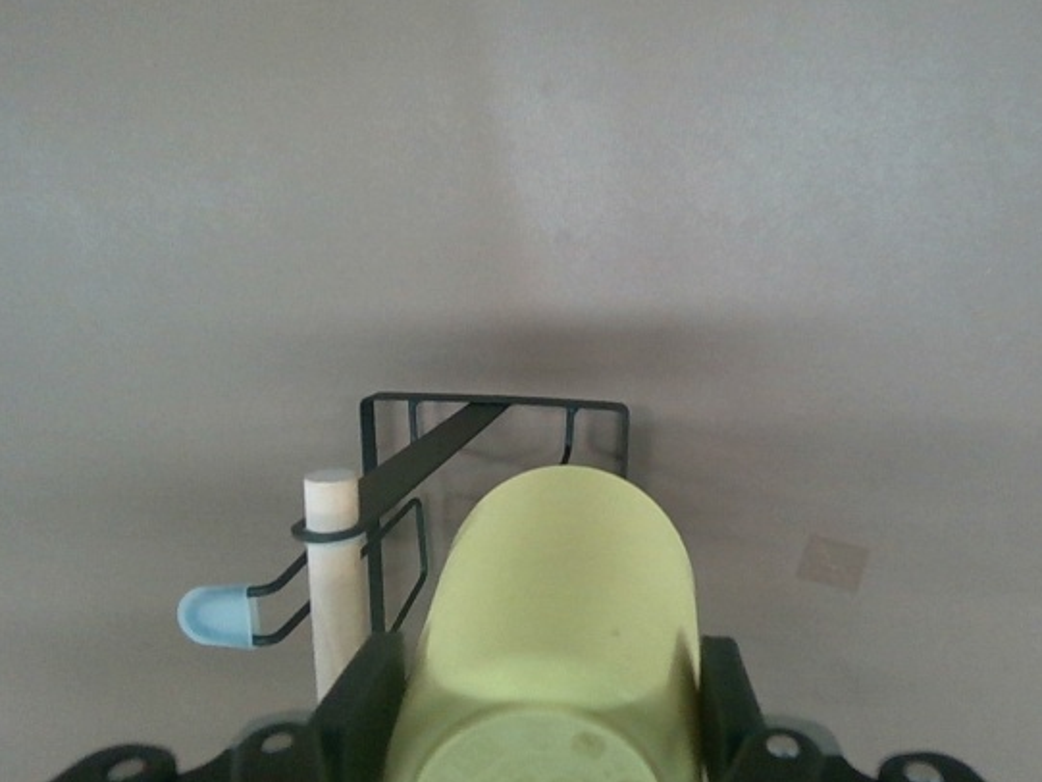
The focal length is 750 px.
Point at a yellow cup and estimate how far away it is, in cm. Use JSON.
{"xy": [547, 734], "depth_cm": 11.8}
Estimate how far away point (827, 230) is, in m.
0.330
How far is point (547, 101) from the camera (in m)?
0.334
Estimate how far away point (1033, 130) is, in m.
0.312
